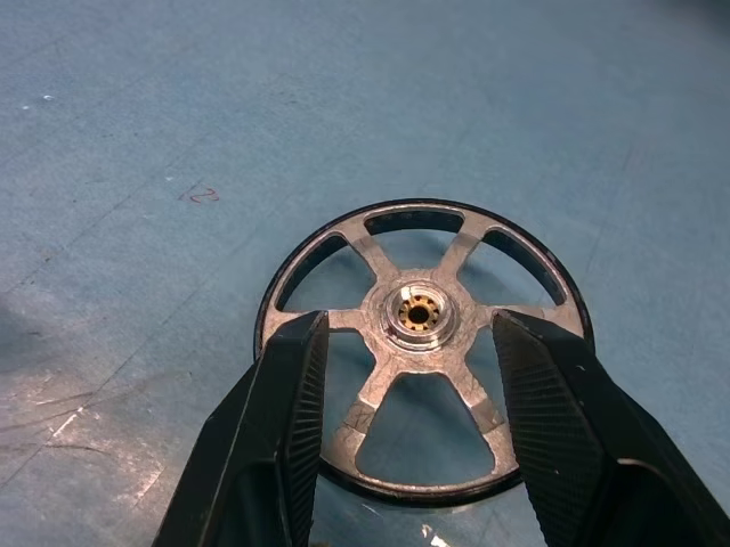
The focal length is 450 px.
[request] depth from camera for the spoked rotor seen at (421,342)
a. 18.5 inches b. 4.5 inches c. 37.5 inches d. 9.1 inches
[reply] b
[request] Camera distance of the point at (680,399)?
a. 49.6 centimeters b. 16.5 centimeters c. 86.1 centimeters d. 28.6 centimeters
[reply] b
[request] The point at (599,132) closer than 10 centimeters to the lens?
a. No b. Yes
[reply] a
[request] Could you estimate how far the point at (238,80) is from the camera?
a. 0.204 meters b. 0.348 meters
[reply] a
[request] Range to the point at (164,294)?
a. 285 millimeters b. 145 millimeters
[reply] b
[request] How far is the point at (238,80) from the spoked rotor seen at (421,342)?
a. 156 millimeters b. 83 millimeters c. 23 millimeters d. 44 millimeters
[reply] a
